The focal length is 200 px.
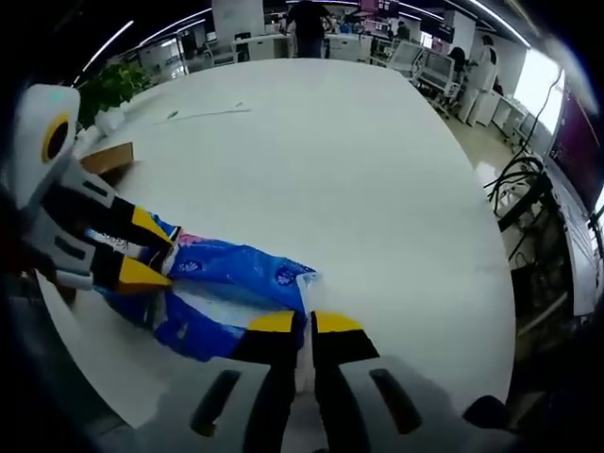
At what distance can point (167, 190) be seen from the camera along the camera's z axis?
0.778 feet

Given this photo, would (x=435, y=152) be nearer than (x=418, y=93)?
Yes

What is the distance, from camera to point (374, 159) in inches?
10.00

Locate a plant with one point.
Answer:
(109, 90)

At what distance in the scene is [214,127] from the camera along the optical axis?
320 mm

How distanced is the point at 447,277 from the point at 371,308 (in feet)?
0.308

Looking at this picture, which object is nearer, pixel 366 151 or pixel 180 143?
pixel 366 151

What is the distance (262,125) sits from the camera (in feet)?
1.014

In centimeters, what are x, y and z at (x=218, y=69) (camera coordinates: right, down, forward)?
(-40.2, -73.7, 67.5)

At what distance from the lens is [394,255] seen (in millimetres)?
179

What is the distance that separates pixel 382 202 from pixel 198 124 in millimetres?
382

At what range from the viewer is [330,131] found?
0.959 feet

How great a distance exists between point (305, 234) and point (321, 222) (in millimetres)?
22

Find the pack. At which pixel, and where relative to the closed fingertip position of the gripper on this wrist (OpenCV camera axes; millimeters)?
(235, 273), offset (-58, -21, 1)

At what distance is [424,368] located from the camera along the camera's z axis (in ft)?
0.382

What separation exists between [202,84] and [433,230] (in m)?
0.822

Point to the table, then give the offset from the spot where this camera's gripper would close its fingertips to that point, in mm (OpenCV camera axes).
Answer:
(330, 142), offset (31, -176, 148)

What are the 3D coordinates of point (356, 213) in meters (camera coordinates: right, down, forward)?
(0.057, -0.010, 0.206)

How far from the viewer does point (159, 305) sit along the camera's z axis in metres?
0.131

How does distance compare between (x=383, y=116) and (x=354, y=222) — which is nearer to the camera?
(x=354, y=222)
